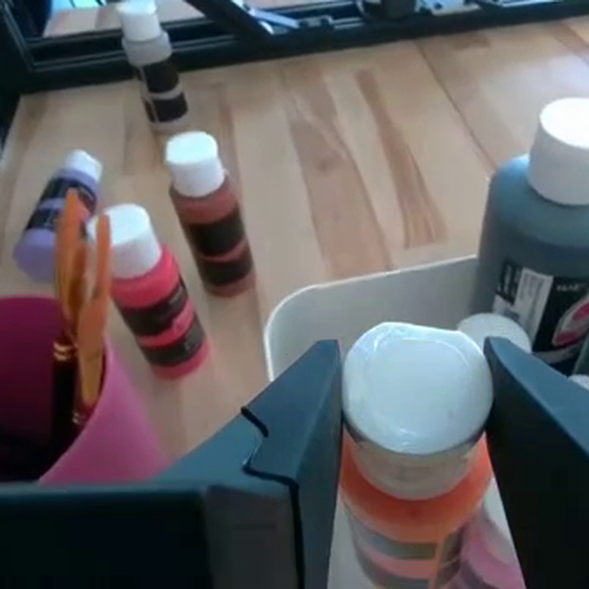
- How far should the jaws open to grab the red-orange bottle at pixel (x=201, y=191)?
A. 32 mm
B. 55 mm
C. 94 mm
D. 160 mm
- A
